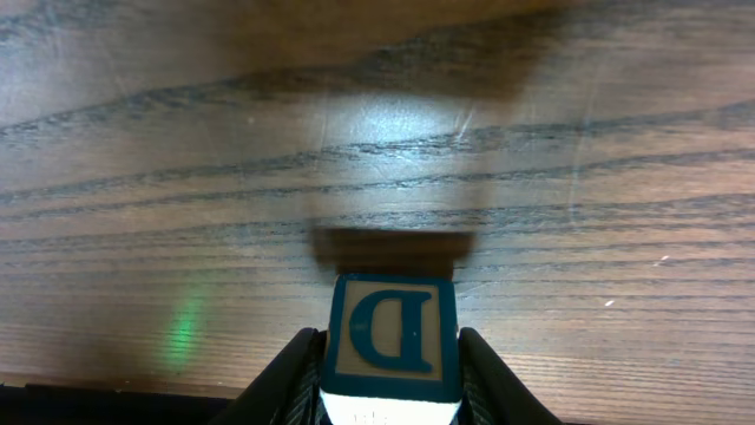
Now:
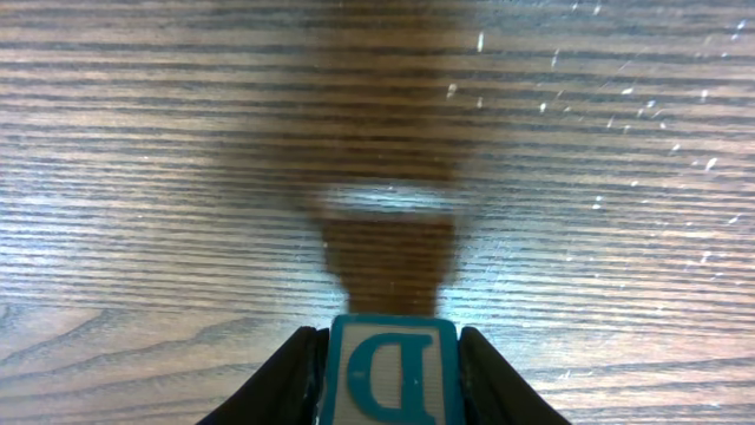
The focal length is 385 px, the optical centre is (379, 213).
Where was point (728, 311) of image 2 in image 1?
out of view
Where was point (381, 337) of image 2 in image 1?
moved
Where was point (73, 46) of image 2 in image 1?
out of view
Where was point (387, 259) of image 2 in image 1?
moved
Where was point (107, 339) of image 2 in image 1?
out of view
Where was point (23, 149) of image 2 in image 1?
out of view
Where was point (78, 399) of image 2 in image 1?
out of view
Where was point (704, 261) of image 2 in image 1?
out of view
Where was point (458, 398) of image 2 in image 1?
on the gripper
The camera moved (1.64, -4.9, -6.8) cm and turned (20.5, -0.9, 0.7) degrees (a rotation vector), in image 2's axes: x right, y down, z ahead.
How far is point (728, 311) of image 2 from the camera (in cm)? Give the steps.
In image 1: out of view, so can't triangulate
Estimated depth: about 10.6 cm
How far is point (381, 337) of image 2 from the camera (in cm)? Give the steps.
In image 1: it moved, so can't triangulate
Estimated depth: about 8.9 cm
